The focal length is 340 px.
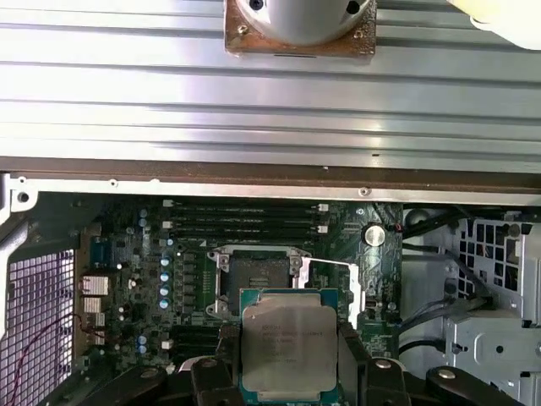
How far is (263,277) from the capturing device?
13.07 inches

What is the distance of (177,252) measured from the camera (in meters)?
0.331

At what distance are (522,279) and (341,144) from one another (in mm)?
199

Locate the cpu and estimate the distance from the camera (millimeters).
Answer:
(290,337), 150 millimeters

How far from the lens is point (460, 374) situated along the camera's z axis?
0.341 feet

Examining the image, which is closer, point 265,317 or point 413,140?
point 265,317

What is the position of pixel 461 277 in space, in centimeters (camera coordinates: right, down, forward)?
(19.6, 7.1, 33.7)

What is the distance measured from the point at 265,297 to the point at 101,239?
23.8 centimetres

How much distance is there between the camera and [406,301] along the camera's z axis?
35.2cm

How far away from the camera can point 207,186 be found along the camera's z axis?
18.4 cm

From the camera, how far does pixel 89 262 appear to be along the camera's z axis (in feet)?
1.036

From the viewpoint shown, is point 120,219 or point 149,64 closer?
point 120,219

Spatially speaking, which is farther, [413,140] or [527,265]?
[413,140]

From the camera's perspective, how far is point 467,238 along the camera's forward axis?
0.330 meters

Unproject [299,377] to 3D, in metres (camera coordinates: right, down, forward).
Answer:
(0.014, 0.077, 0.150)

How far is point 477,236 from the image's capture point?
31.7 centimetres

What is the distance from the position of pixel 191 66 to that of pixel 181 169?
8.52 inches

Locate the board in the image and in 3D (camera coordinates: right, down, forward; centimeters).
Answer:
(135,255), at (-13.2, 4.8, 33.0)
